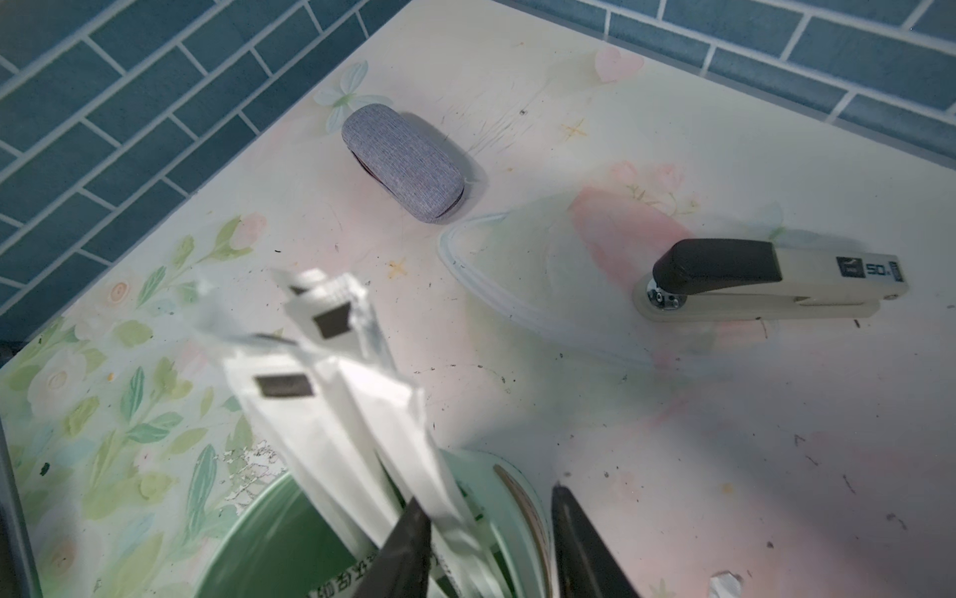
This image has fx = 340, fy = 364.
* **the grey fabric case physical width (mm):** 59
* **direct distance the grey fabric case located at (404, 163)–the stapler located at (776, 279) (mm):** 298
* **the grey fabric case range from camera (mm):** 316
